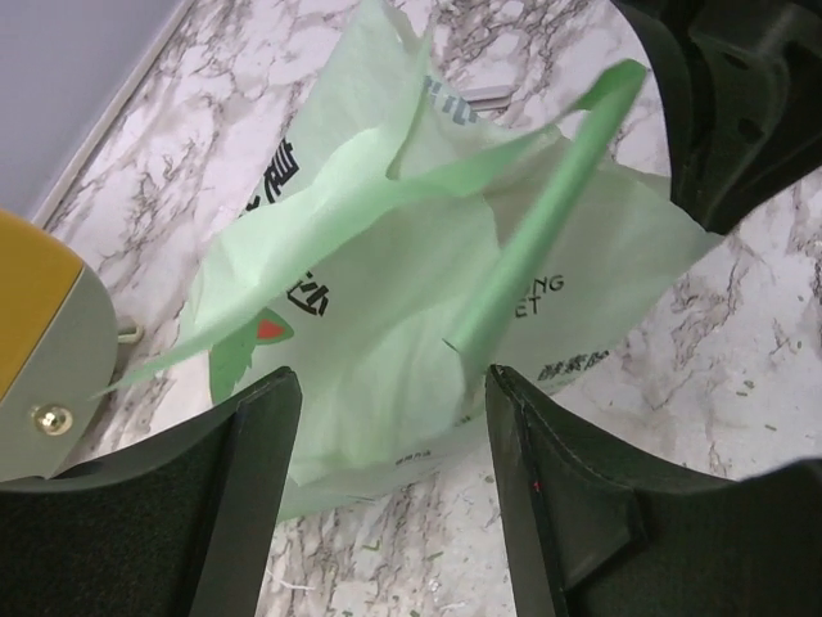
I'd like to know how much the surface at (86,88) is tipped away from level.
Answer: roughly 89 deg
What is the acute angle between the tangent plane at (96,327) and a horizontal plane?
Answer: roughly 87 deg
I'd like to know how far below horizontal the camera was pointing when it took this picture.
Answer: roughly 66 deg
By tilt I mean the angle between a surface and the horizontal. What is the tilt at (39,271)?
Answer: roughly 88 deg
